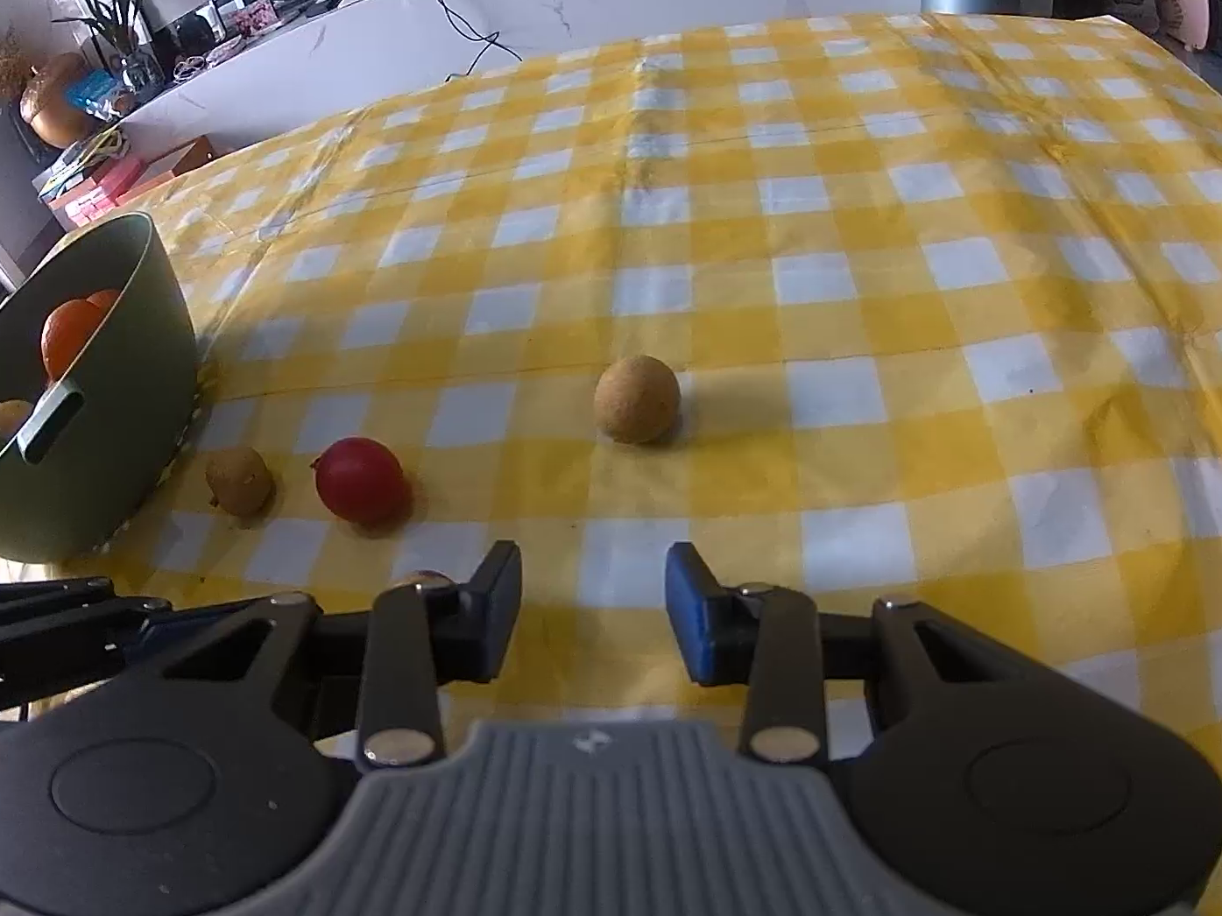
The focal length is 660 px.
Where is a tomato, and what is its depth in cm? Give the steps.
Location: (363, 482)
Edge pixels: (334, 443), (393, 528)
Apparent span = √((393 − 334)² + (528 − 443)²) = 103 px
Physical span ≈ 3.4 cm
Distance from the camera = focal length × physical span ÷ apparent span = 660 × 3.4 ÷ 103 = 21.8 cm
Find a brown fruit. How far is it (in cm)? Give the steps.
Location: (637, 399)
Edge pixels: (637, 355), (637, 446)
Apparent span = 446 − 355 = 91 px
Physical span ≈ 2.8 cm
Distance from the camera = focal length × physical span ÷ apparent span = 660 × 2.8 ÷ 91 = 20.3 cm
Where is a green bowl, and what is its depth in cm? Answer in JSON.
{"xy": [158, 285], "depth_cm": 23.3}
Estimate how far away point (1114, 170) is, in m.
0.24
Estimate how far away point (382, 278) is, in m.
0.30
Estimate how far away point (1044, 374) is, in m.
0.18
